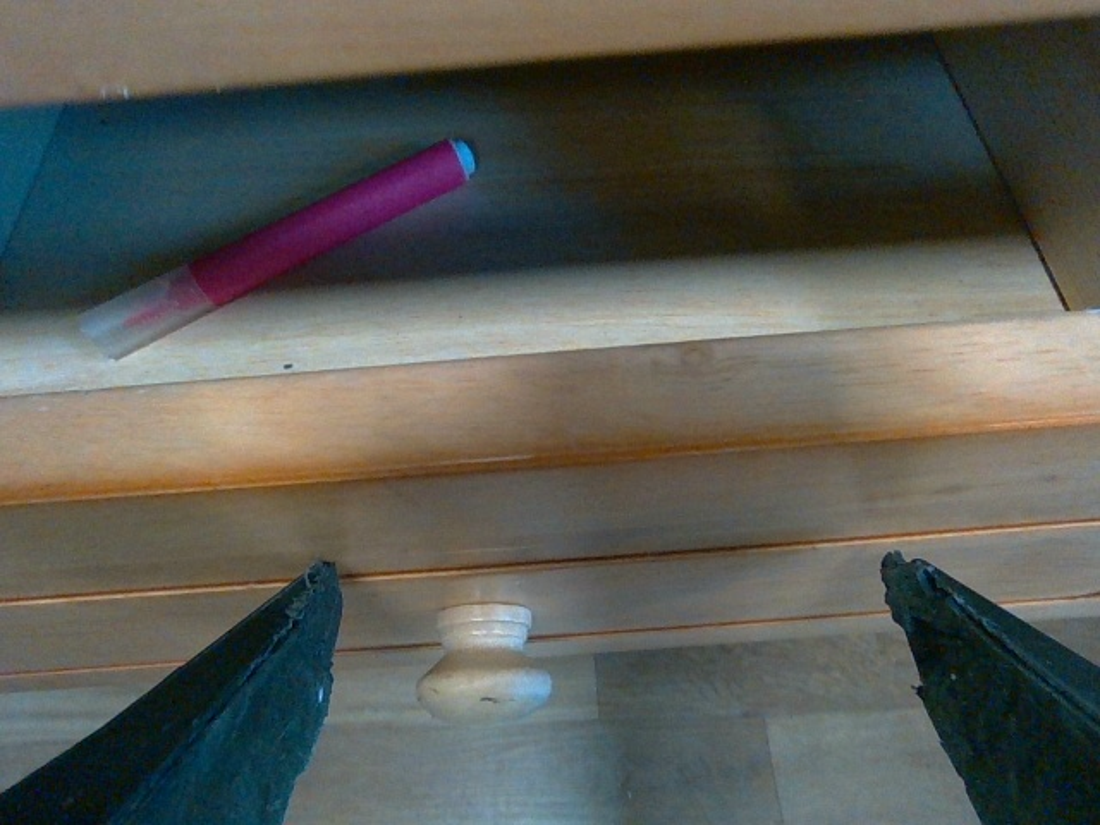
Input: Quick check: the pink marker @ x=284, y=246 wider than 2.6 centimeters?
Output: no
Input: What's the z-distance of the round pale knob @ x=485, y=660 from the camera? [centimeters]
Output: 11.5 centimeters
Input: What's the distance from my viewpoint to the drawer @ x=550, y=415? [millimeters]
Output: 75 millimeters
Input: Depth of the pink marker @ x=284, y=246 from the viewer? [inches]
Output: 8.0 inches
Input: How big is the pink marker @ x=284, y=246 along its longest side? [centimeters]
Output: 12.5 centimeters
